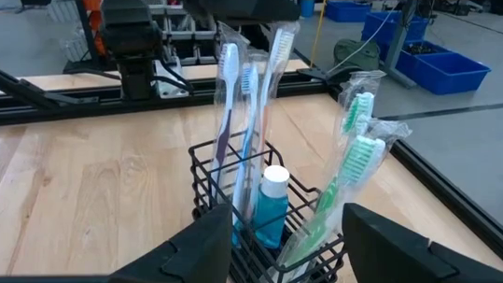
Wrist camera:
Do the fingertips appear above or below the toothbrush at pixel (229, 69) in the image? below
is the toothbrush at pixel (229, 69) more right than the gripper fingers no
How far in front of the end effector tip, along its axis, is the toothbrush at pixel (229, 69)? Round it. roughly 7 inches
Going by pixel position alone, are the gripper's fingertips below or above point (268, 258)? above
